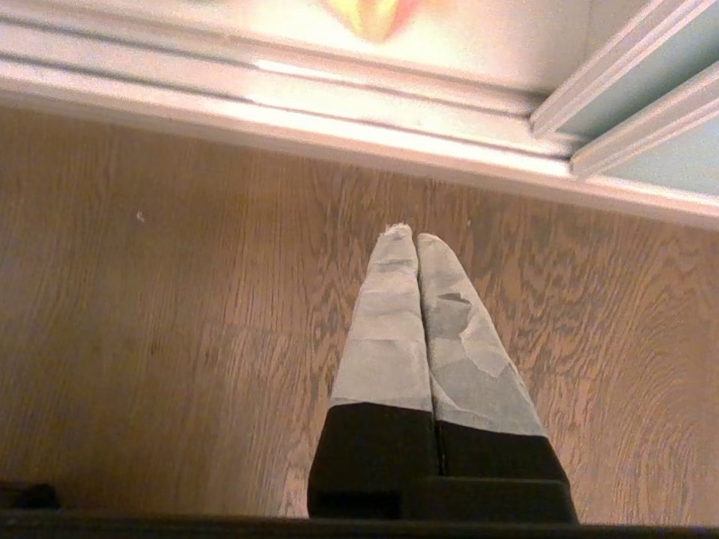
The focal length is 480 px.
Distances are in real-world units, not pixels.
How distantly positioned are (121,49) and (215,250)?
0.24 metres

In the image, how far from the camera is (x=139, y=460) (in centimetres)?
56.1

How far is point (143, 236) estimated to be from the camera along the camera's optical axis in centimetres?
57.9

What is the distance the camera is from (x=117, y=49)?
524 millimetres

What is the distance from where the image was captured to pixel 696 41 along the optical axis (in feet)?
1.08

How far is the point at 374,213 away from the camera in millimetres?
596

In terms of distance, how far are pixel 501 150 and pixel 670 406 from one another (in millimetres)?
394

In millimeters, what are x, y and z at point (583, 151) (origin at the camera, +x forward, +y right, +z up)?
(508, 237, 125)

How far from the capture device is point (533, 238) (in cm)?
60.4

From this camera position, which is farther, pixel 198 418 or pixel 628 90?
pixel 198 418

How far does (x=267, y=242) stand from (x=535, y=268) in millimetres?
335

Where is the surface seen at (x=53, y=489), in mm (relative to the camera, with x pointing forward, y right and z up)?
(551, -349, -251)

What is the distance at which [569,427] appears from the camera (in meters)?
0.59

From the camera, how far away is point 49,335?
0.56 metres

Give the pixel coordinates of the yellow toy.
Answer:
[373, 14]

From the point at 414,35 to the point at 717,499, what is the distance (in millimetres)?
681
